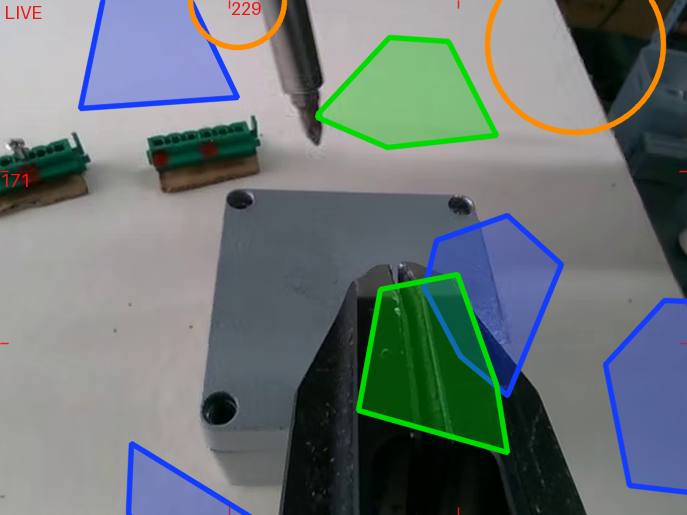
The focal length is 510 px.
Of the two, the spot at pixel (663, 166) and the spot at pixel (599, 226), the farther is the spot at pixel (663, 166).
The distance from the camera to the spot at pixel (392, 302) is three inches.
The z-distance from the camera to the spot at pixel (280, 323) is five inches.
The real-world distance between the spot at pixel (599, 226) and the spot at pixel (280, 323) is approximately seven inches.
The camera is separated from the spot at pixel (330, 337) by three inches.
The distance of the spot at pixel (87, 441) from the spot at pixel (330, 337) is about five inches.
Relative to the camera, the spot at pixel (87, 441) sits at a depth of six inches.
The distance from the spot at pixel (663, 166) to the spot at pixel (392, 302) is fifty-one inches.
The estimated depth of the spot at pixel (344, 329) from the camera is three inches.
